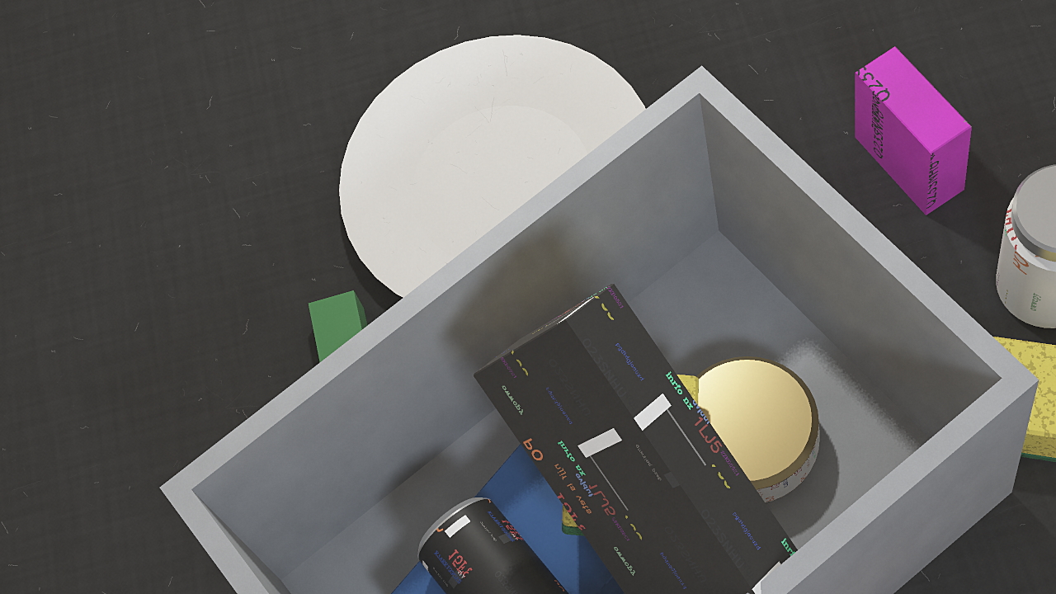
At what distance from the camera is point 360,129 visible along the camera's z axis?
1205 mm

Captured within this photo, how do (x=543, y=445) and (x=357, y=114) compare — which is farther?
(x=357, y=114)

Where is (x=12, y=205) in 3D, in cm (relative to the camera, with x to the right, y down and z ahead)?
(-36.2, -6.4, 125.0)

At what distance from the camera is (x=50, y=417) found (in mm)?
1172

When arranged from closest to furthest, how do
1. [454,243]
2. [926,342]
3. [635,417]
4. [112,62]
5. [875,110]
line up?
1. [635,417]
2. [926,342]
3. [875,110]
4. [454,243]
5. [112,62]

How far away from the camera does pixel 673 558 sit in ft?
2.942

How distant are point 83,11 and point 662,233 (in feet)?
1.627

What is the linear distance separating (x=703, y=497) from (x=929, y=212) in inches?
13.57

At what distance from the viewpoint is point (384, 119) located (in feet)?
3.971

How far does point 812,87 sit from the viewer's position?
1.187 metres

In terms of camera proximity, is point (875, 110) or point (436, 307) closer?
point (436, 307)

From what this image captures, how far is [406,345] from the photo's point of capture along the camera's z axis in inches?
38.82

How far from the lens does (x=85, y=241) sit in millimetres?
1227

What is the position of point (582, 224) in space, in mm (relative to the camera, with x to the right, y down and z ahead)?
(31, -41, 1021)

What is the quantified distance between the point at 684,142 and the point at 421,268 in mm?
219

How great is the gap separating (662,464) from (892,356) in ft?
0.710

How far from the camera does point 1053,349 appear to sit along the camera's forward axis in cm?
103.7

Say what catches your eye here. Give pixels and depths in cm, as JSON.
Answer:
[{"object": "box", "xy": [634, 454], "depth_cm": 87.8}]
